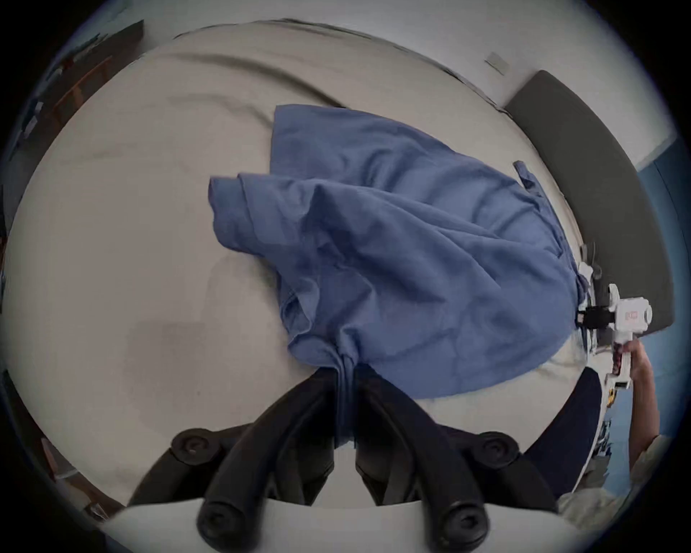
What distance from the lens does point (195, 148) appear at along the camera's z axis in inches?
5.19

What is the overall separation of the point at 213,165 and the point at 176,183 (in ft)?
0.117

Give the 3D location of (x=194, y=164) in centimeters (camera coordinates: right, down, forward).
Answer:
(-13.2, -9.8, 12.8)

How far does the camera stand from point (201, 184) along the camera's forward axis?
128 millimetres

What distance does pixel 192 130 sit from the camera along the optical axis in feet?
0.444

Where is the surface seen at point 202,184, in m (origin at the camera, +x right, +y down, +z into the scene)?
(-0.117, -0.076, 0.129)

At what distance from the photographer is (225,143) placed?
0.142 meters

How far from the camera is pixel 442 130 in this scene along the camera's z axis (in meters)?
0.260

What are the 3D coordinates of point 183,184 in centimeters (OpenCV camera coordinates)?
(-13.4, -7.6, 12.2)

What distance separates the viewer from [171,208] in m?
0.117

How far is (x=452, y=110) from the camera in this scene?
0.322m

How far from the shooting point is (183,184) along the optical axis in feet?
0.401

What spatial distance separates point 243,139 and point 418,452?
243 millimetres

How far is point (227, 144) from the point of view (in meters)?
0.143
